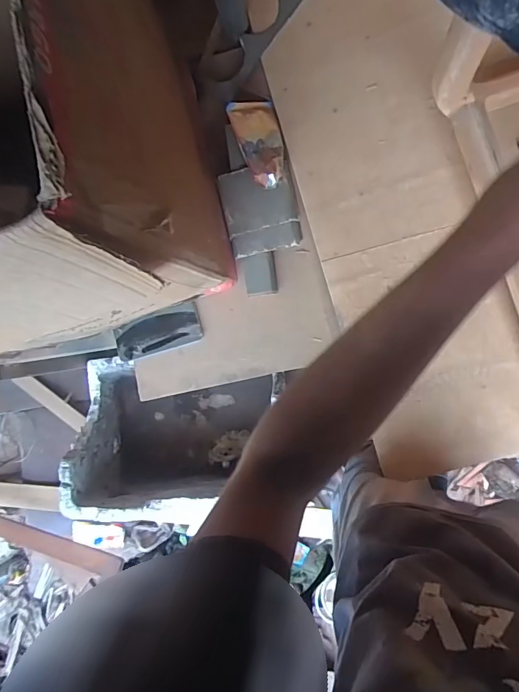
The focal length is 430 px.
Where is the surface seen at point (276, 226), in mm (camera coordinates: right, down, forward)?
(31, -215, 782)

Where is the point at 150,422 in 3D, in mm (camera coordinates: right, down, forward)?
(-345, 242, 1383)

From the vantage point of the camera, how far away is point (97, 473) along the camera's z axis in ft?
4.012

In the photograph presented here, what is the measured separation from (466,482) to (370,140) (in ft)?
3.468

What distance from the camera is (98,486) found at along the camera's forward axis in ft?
4.008

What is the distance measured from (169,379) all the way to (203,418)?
598mm

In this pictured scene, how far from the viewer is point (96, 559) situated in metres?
1.495

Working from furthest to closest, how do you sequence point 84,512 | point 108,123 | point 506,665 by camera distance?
1. point 84,512
2. point 108,123
3. point 506,665

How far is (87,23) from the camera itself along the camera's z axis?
0.409 m

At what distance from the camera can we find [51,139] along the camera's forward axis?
314mm

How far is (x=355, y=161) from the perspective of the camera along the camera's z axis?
75.8 centimetres

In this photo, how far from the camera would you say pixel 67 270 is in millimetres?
414

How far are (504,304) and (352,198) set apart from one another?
310mm

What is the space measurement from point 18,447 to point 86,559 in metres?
0.488

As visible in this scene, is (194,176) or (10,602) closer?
(194,176)

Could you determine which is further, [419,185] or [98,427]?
[98,427]

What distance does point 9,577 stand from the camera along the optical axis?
62.11 inches

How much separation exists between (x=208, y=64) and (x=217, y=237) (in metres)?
0.360

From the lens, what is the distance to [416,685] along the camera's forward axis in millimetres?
252

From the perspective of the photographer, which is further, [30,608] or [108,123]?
[30,608]

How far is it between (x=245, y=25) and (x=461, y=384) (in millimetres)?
745

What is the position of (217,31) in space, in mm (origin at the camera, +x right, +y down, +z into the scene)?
(-74, -564, 780)

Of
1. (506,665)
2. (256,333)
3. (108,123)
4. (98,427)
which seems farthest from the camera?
(98,427)
